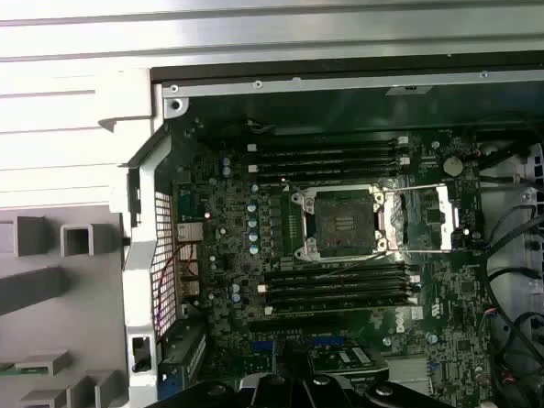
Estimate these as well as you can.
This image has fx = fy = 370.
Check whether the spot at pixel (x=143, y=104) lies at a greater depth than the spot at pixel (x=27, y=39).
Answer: no
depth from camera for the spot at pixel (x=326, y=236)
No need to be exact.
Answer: 36 centimetres
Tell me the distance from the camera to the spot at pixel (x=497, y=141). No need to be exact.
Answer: 39 centimetres
